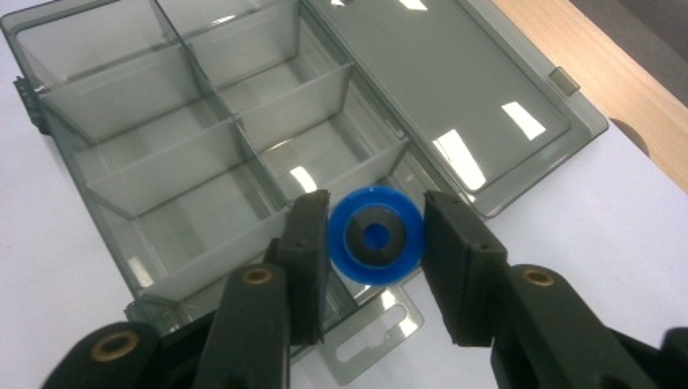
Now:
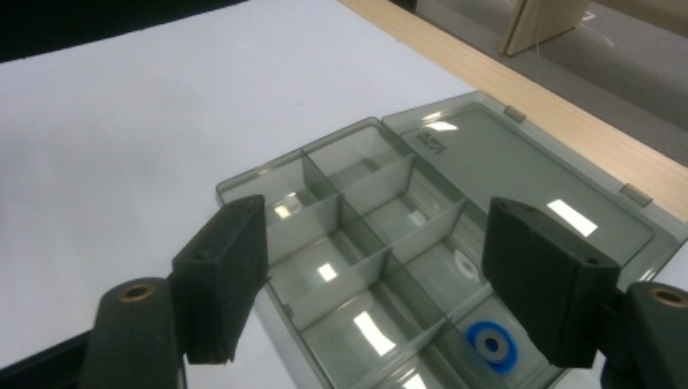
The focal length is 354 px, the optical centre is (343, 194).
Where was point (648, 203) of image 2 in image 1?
[574, 91]
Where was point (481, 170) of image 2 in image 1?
[396, 37]
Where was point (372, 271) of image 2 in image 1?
[226, 149]
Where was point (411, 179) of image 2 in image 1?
[300, 36]
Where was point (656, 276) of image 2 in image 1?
[556, 172]
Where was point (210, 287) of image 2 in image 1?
on the gripper
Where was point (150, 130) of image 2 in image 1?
out of view
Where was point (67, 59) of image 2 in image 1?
out of view
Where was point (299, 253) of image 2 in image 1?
[147, 124]
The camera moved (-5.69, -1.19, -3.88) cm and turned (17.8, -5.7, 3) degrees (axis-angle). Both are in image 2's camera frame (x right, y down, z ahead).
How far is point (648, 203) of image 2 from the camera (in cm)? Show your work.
Same point in image 1: (574, 91)
Lens distortion: small
With the camera's turn undone = (574, 91) rotated by (-17.8, 5.7, -3) degrees = (612, 188)
Disparity in x = 612 - 648 = -36 px
Pixels from centre = 612 - 343 = 269 px
Depth = (focal length · move right - pixels from centre · move ahead) / disparity = (354 · (-5.69) - 269 · (-3.88)) / (-36) = (-2014.26 - (-1043.72)) / (-36) = -970.54 / (-36) = 27.0 cm
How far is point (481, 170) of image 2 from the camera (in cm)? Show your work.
Same point in image 1: (396, 37)
Lens distortion: small
With the camera's turn undone = (396, 37) rotated by (-17.8, 5.7, -3) degrees = (422, 151)
Disparity in x = 422 - 481 = -59 px
Pixels from centre = 422 - 343 = 79 px
Depth = (focal length · move right - pixels from centre · move ahead) / disparity = (354 · (-5.69) - 79 · (-3.88)) / (-59) = (-2014.26 - (-306.52)) / (-59) = -1707.74 / (-59) = 28.9 cm
